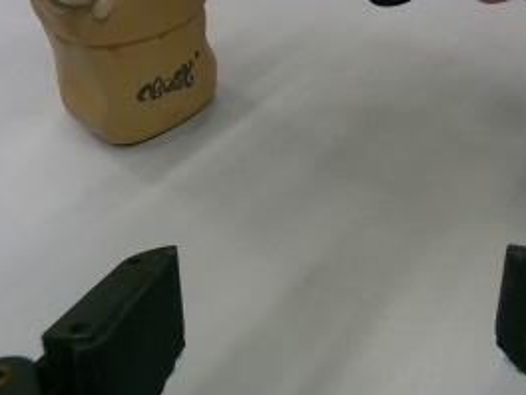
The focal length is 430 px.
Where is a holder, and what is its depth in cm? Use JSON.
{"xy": [128, 64], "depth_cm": 19.8}
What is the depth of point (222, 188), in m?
0.23
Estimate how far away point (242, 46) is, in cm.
29.0
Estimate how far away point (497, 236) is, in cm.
22.4
